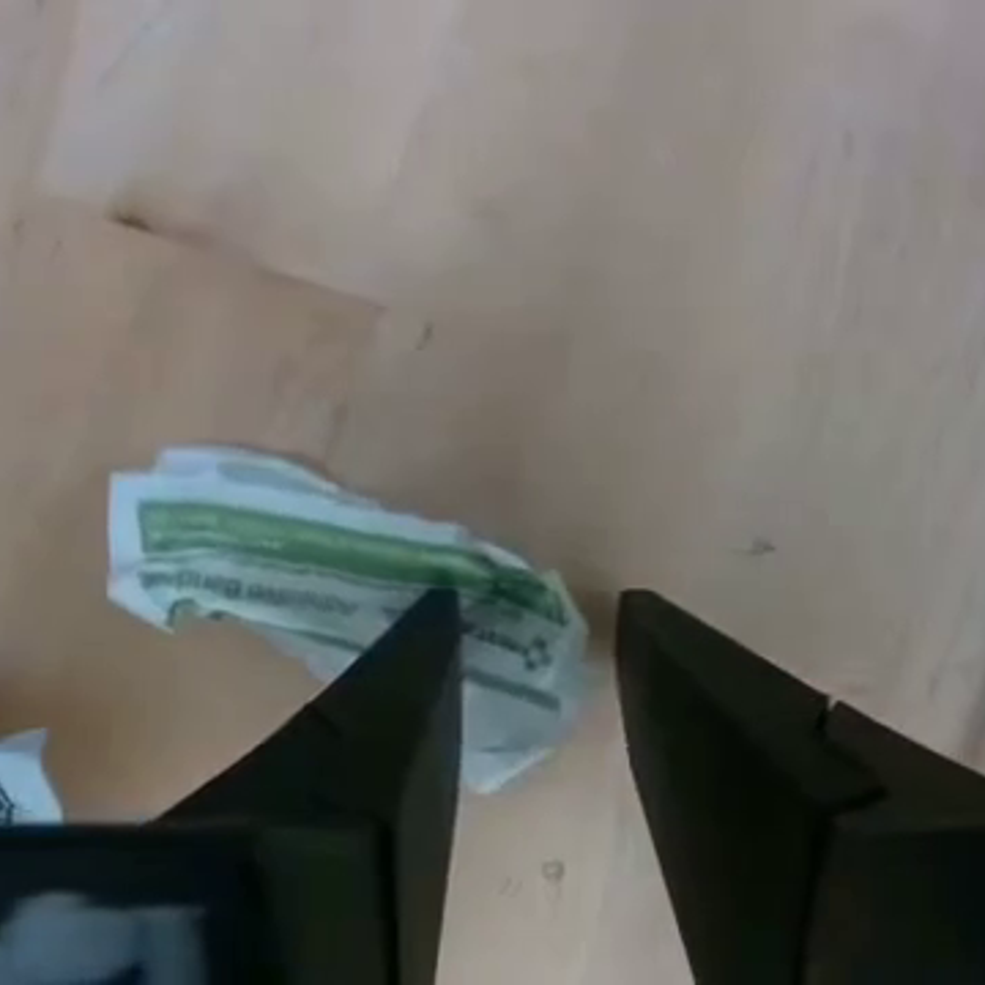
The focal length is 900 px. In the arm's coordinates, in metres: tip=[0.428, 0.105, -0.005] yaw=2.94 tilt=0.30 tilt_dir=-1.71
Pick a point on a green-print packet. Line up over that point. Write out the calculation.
Green-print packet: at (329, 581)
Spot straight below the gripper: (559, 638)
Error right in the picture: about -0.028 m
Error up in the picture: about 0.008 m
Picture right, in the arm's axes = (cos(yaw), sin(yaw)) = (cos(2.94), sin(2.94)) = (-0.980, 0.200)
Picture up, in the arm's axes = (-sin(yaw), cos(yaw)) = (-0.200, -0.980)
Move = error right * picture right + error up * picture up = -0.028 * (-0.980, 0.200) + 0.008 * (-0.200, -0.980) = (0.026, -0.013) m
Target = tip + move = (0.428, 0.105) + (0.026, -0.013) = (0.454, 0.092) m
Distance to move = sqrt(0.026^2 + (-0.013)^2) = 0.029 m
Lined up already (within 0.02 m)? 0.029 >= 0.02, so no
